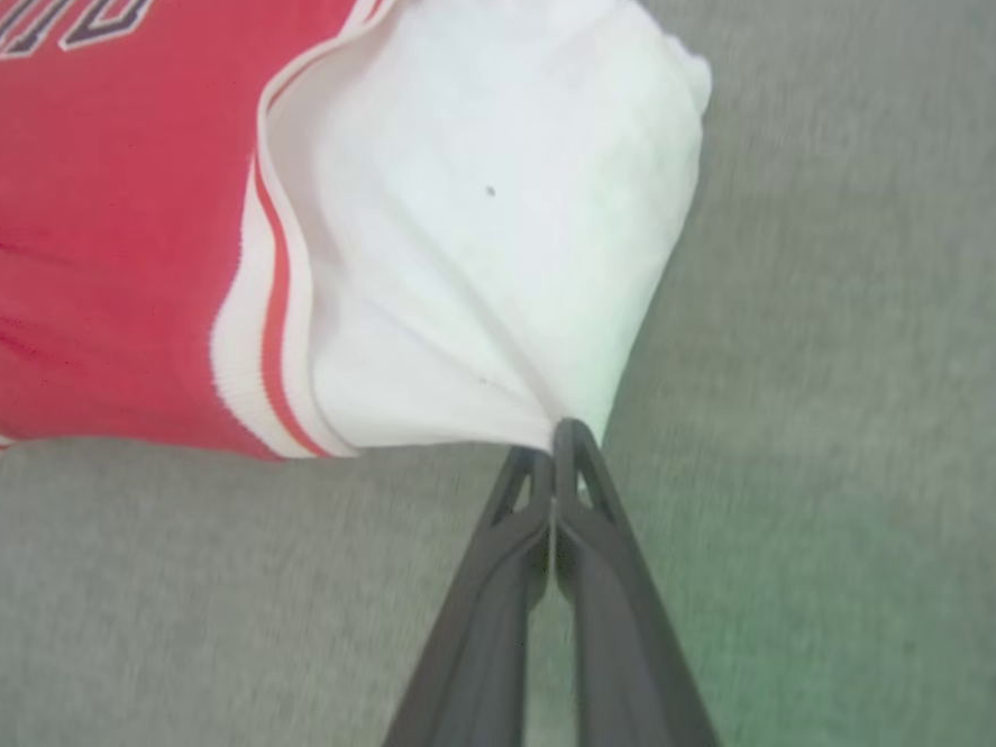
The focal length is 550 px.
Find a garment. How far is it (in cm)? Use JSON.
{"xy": [154, 239], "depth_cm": 14.9}
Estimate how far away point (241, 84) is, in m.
0.16
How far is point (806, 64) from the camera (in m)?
0.17
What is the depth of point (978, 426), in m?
0.13
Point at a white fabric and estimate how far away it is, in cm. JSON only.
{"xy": [483, 138], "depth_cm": 14.9}
